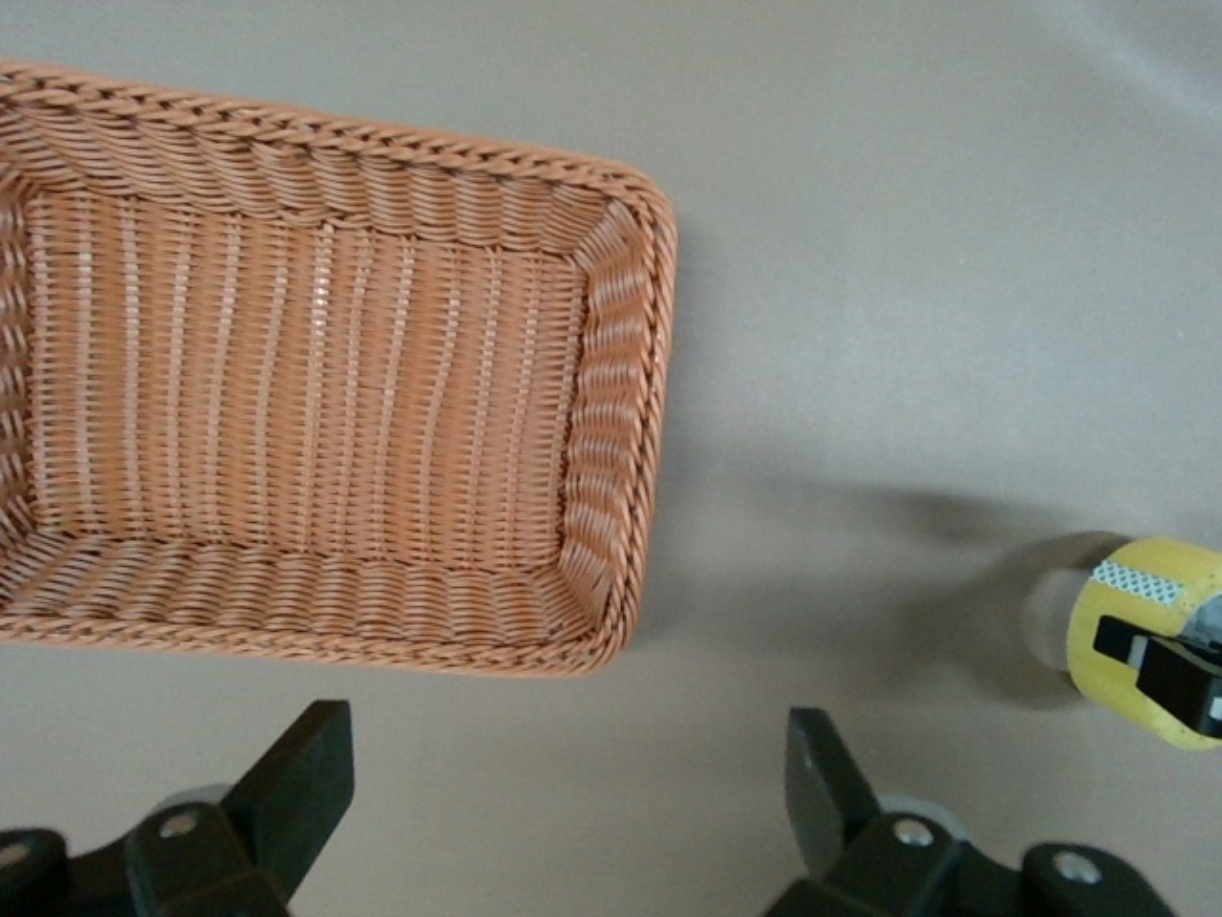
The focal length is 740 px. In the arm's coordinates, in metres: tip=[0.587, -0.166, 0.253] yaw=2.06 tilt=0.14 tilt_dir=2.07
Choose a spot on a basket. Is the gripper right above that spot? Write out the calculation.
Basket: pixel (631, 383)
Where the gripper would land: (535, 542)
Gap right in the picture ≈ 0.046 m
Gap up in the picture ≈ 0.086 m
Picture right, in the arm's axes = (cos(yaw), sin(yaw)) = (cos(2.06), sin(2.06)) = (-0.470, 0.883)
Picture up, in the arm's axes = (-sin(yaw), cos(yaw)) = (-0.883, -0.470)
Move = gap right · picture right + gap up · picture up = 0.046 · (-0.470, 0.883) + 0.086 · (-0.883, -0.470) = (-0.098, 0.000) m
New position = tip + move = (0.587, -0.166) + (-0.098, 0.000) = (0.489, -0.166) m
Distance to move = √((-0.098)² + 0.000²) = 0.098 m
Lined up (within 0.02 m)? 0.098 ≥ 0.02, so no
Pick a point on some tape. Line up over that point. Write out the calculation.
Tape: pixel (1125, 639)
Where the gripper would land: (535, 542)
Gap right in the picture ≈ 0.327 m
Gap up in the picture ≈ -0.061 m
Picture right, in the arm's axes = (cos(yaw), sin(yaw)) = (cos(2.06), sin(2.06)) = (-0.470, 0.883)
Picture up, in the arm's axes = (-sin(yaw), cos(yaw)) = (-0.883, -0.470)
Move = gap right · picture right + gap up · picture up = 0.327 · (-0.470, 0.883) + (-0.061) · (-0.883, -0.470) = (-0.100, 0.317) m
New position = tip + move = (0.587, -0.166) + (-0.100, 0.317) = (0.487, 0.151) m
Distance to move = √((-0.100)² + 0.317²) = 0.332 m
Lined up before the move (within 0.02 m)? 0.332 ≥ 0.02, so no
